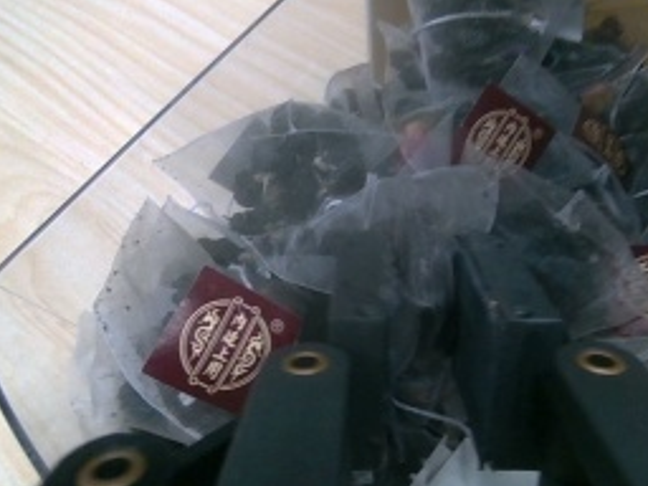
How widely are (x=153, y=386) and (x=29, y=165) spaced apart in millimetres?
167

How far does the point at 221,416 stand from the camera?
8.1 cm

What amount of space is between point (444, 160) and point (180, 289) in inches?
2.26

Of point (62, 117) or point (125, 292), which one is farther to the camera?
point (62, 117)

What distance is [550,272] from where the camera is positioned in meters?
0.091

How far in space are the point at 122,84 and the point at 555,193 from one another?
19.3 centimetres

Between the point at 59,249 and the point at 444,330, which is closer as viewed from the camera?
the point at 444,330

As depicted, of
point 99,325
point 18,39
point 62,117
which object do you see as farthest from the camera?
point 18,39

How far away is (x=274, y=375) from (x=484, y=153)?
74 millimetres

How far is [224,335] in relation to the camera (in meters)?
0.092

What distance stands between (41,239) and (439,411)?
0.163 m

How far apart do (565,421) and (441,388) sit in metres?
0.025

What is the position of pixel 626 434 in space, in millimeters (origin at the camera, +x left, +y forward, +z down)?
(-30, 53, 19)

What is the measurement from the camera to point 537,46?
0.131m

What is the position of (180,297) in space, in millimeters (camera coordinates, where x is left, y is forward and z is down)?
(23, 92, 9)

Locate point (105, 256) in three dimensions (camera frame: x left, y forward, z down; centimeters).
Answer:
(7.2, 19.0, 0.5)

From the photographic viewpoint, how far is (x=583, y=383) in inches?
2.41

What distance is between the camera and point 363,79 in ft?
0.460

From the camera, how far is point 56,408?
161 millimetres

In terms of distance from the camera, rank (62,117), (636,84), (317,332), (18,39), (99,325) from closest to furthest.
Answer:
(317,332)
(99,325)
(636,84)
(62,117)
(18,39)

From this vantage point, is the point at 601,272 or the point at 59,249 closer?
the point at 601,272

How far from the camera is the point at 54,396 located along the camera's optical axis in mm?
163

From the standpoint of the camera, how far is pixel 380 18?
6.00 inches
